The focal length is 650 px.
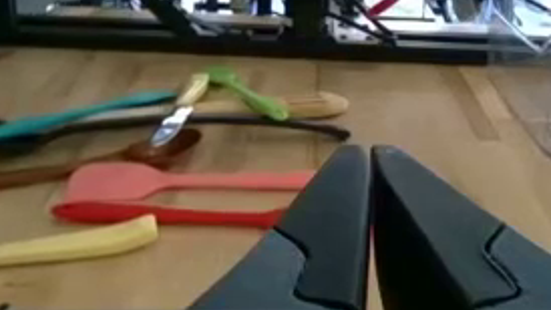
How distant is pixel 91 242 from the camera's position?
0.413 meters

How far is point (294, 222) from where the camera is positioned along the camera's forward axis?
7.9cm

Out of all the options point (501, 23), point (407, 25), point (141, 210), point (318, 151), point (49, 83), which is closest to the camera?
point (141, 210)

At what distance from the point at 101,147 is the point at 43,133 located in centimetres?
4.6

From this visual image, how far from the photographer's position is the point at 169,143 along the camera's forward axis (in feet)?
1.717

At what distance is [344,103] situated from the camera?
624 mm

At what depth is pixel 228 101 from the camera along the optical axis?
2.067ft

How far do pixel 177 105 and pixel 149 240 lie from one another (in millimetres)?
194

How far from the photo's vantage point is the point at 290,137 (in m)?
0.568

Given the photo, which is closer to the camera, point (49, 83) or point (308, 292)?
point (308, 292)

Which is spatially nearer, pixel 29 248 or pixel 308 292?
pixel 308 292

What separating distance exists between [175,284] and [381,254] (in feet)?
1.017

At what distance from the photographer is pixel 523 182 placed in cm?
50.4

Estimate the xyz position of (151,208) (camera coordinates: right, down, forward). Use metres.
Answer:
(-0.082, 0.034, 0.456)

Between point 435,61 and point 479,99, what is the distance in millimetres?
114

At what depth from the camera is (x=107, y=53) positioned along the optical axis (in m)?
0.764

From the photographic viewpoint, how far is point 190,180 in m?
0.494

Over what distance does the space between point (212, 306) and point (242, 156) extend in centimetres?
47.6

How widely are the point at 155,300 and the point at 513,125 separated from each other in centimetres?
37.6

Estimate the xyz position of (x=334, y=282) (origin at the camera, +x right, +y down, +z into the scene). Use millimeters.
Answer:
(6, 12, 65)

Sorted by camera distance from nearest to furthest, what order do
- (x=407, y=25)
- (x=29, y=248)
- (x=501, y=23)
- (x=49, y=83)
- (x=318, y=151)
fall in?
1. (x=29, y=248)
2. (x=318, y=151)
3. (x=49, y=83)
4. (x=501, y=23)
5. (x=407, y=25)

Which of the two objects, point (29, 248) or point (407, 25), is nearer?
point (29, 248)

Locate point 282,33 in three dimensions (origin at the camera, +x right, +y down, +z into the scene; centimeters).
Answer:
(0.9, -14.6, 77.7)
